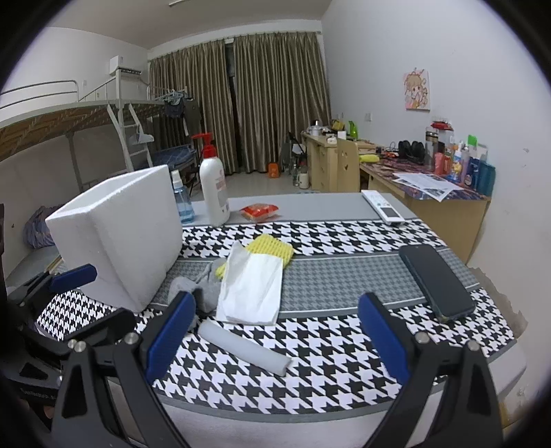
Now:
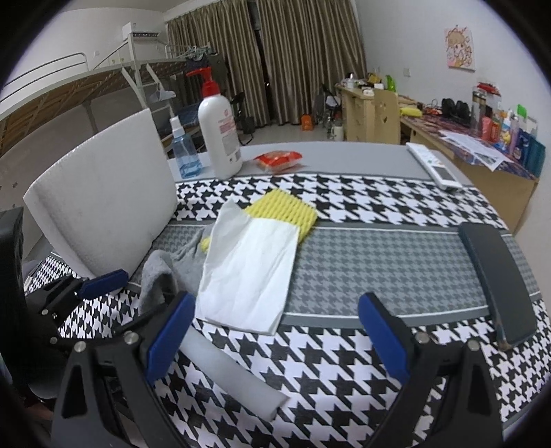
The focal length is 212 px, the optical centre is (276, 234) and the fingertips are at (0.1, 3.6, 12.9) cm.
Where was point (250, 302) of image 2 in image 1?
[256, 306]
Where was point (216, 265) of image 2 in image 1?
[231, 283]
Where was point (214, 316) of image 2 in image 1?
[234, 315]
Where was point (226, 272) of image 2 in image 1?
[238, 288]
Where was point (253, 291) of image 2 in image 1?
[258, 299]
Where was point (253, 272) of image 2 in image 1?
[256, 287]
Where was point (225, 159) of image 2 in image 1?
[219, 210]
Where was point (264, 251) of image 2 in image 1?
[262, 274]
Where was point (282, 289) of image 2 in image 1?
[276, 297]
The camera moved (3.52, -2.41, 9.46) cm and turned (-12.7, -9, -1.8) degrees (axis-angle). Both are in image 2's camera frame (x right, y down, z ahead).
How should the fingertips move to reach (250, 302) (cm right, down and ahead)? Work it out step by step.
In image 1: (256, 306)
Lens distortion: small
Without the rotation = (256, 306) rotated by (12.7, 9, 1.8) degrees = (288, 256)
Parallax in y = 256 - 302 = -46 px
Pixels from centre = 256 - 234 = 22 px
Depth = (focal length × move down - pixels from centre × move ahead) / parallax = (212 × (-2.41) - 22 × 9.46) / (-46) = (-510.92 - 208.12) / (-46) = -719.04 / (-46) = 15.6 cm
Right of the camera ≈ -2.0 cm
Down from the camera ≈ 5.2 cm
Offset = (right, down, depth) - fingertips = (-2.0, 5.2, 15.6) - (0.1, 3.6, 12.9) = (-2.1, 1.6, 2.7) cm
Between the fingers? no
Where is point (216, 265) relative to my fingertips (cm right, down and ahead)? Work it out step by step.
In image 1: (231, 283)
Lens distortion: small
Without the rotation = (231, 283) rotated by (12.7, 9, 1.8) degrees = (265, 234)
Parallax in x = 265 - 216 = 49 px
Pixels from centre = 265 - 276 = -11 px
Depth = (focal length × move right - pixels from centre × move ahead) / parallax = (212 × 3.52 - (-11) × 9.46) / 49 = (746.24 - (-104.06)) / 49 = 850.3 / 49 = 17.4 cm
Right of the camera ≈ -5.1 cm
Down from the camera ≈ 2.6 cm
Offset = (right, down, depth) - fingertips = (-5.1, 2.6, 17.4) - (0.1, 3.6, 12.9) = (-5.2, -1.0, 4.5) cm
Between the fingers? no
